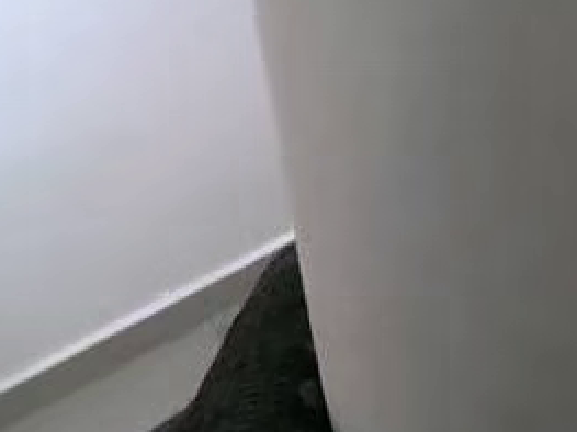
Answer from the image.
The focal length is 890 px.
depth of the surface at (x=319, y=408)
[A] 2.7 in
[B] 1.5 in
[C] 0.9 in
[A]
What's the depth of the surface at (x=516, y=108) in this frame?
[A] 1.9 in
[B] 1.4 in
[A]
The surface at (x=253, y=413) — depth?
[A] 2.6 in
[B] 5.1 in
[A]
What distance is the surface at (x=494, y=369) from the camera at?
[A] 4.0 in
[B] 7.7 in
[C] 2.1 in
[C]
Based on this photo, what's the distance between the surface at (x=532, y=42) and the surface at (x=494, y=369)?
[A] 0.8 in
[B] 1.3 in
[A]
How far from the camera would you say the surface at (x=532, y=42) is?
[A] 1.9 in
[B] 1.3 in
[A]
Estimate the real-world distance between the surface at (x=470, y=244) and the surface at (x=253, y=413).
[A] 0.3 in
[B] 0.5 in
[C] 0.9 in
[C]
